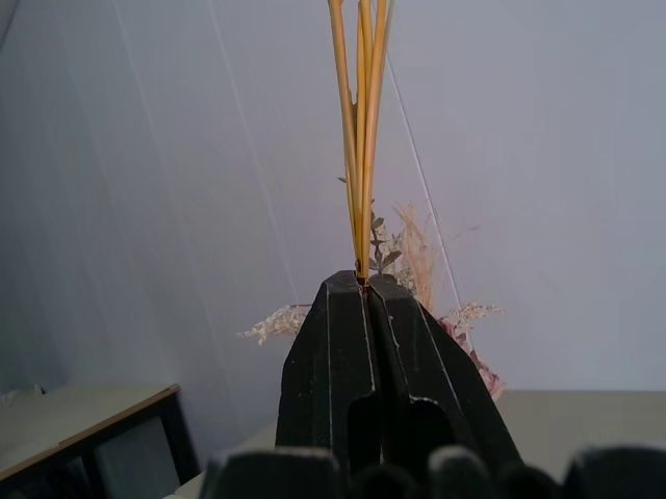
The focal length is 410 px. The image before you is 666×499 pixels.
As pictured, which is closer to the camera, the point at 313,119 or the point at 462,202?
the point at 462,202

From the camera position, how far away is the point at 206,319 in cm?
112.7

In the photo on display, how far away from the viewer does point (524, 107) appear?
22.51 inches

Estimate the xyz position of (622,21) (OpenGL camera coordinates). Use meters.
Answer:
(0.352, 0.273, -0.487)

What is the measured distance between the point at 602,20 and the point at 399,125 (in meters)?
0.295

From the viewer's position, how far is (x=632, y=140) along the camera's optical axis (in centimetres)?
50.7

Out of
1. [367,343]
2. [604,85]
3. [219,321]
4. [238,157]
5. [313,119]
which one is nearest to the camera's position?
[367,343]

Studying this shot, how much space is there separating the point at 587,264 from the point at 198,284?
896mm

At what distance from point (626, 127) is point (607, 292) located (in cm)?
21.9

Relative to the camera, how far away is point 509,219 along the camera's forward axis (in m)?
0.618

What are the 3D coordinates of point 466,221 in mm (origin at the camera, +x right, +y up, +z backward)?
(221, 43, -657)

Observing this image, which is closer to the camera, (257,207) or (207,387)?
(257,207)

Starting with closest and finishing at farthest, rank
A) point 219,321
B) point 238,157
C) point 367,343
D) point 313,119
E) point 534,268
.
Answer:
point 367,343
point 534,268
point 313,119
point 238,157
point 219,321

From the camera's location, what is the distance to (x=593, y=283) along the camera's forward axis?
569 mm

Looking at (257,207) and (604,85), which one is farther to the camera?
(257,207)

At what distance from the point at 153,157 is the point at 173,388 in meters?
0.720

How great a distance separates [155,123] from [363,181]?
43.51 inches

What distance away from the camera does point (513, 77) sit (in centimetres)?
57.1

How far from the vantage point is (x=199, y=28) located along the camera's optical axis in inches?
35.53

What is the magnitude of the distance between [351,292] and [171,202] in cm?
110.3

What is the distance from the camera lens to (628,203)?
1.719ft

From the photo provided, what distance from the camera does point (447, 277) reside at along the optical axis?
694 mm

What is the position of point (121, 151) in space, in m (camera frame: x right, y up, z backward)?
(-0.594, 0.281, -1.173)
